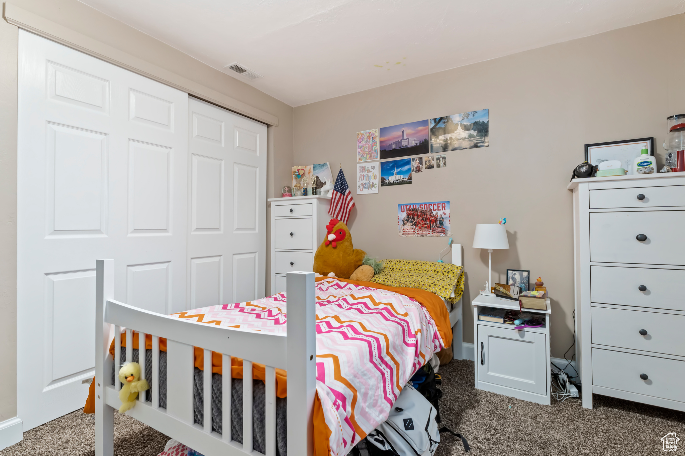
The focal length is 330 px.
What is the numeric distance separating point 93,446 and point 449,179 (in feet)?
9.26

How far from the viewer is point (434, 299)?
6.97 feet

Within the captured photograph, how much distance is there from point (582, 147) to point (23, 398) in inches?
145

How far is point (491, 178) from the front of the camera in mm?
2574

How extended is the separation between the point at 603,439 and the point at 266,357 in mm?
1790

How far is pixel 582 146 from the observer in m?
2.28

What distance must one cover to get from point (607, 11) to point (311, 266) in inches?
107

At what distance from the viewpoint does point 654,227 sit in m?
1.75

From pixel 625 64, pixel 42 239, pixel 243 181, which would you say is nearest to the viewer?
pixel 42 239

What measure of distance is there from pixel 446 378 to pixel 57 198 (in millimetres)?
2677

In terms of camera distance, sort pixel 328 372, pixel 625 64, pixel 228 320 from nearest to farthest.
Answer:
1. pixel 328 372
2. pixel 228 320
3. pixel 625 64

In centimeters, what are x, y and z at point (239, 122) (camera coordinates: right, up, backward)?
(-94, 96, -298)

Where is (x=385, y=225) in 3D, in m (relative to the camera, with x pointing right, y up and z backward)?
(0.39, 0.02, -3.02)

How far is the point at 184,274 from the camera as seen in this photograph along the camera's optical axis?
2.50m

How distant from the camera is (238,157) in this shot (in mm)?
2971

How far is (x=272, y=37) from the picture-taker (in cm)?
227

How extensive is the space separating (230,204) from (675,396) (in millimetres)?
3165

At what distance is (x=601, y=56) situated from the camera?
222 centimetres

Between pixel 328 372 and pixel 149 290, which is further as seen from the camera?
pixel 149 290

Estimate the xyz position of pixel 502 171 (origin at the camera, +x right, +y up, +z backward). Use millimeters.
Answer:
(1244, 436, -2533)

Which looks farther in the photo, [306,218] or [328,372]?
[306,218]

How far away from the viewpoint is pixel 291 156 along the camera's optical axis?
3.56 meters

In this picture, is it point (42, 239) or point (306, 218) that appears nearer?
point (42, 239)
